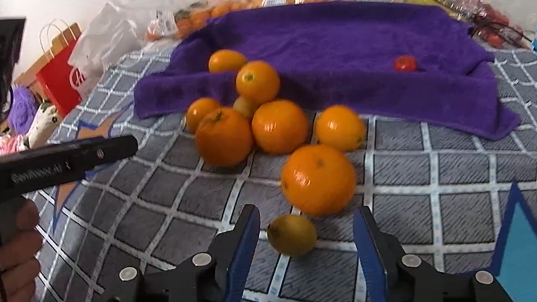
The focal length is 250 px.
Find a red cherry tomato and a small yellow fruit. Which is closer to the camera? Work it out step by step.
Red cherry tomato: at (405, 64), depth ≈ 21.1 cm
Small yellow fruit: at (292, 234), depth ≈ 12.1 cm
Comparison: 12.1 < 21.1
Closer to the camera: small yellow fruit
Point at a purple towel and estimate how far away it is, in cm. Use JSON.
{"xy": [342, 53], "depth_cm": 27.4}
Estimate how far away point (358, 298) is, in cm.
10.7
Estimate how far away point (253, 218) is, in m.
0.101
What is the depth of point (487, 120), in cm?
16.1
